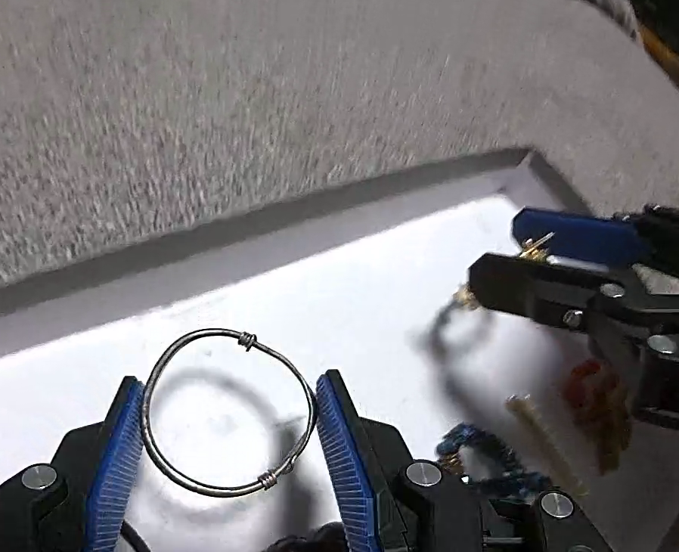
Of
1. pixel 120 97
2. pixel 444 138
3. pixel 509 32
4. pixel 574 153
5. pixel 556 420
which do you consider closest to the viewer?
pixel 556 420

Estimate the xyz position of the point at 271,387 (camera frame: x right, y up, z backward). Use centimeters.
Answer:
(-2.2, -3.7, -15.2)

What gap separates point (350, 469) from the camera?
87mm

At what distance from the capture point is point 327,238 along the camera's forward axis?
180 mm

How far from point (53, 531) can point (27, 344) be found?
9.0cm

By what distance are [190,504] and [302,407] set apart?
4.9 centimetres

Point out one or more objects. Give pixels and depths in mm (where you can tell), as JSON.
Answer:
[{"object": "silver wire bangle", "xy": [193, 352]}, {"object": "grey jewelry tray", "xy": [53, 288], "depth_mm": 118}]

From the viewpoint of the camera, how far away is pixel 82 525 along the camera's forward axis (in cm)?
6.1

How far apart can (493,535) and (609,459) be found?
14.6 centimetres

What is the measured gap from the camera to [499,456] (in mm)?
158

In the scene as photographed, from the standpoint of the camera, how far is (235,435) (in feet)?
0.458

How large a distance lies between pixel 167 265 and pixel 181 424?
0.168 feet

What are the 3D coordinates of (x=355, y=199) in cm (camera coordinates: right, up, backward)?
(0.6, 2.8, -17.2)

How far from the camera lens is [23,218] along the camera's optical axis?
15.3 cm

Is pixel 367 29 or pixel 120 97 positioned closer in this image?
pixel 120 97

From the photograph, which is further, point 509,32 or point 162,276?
point 509,32

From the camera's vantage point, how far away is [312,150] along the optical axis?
0.220 m

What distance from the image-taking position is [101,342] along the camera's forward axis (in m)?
0.140
